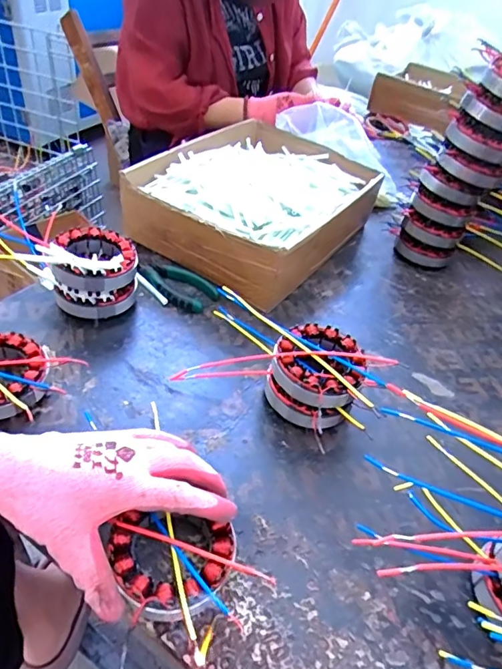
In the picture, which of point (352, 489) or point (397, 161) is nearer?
point (352, 489)

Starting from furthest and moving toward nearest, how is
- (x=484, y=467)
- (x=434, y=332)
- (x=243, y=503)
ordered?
1. (x=434, y=332)
2. (x=484, y=467)
3. (x=243, y=503)

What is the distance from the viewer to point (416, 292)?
658 millimetres

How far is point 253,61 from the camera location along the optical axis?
99.9 cm

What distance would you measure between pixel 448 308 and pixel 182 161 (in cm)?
40.1

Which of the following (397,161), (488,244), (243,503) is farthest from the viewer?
(397,161)

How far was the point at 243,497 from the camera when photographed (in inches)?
15.60

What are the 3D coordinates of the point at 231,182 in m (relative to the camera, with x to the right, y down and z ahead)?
(-0.024, -0.188, 0.598)

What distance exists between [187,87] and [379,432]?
2.566 ft

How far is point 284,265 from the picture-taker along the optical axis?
0.54 metres

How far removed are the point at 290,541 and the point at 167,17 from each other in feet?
2.94

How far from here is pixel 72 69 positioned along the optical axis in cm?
118.8

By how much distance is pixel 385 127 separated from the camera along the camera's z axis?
108.0cm

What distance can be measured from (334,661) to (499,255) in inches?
23.86

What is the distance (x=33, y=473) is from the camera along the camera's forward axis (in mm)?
291

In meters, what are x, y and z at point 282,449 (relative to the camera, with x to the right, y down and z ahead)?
(0.028, 0.105, 0.438)

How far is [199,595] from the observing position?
0.31 m

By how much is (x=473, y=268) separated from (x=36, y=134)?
1204 millimetres

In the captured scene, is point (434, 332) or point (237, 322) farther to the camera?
point (434, 332)

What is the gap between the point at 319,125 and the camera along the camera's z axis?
0.77 meters

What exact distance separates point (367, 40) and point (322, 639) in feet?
5.21

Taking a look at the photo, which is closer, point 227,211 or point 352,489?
point 352,489

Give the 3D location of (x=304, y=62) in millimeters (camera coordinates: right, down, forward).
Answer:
(120, -613, 1087)
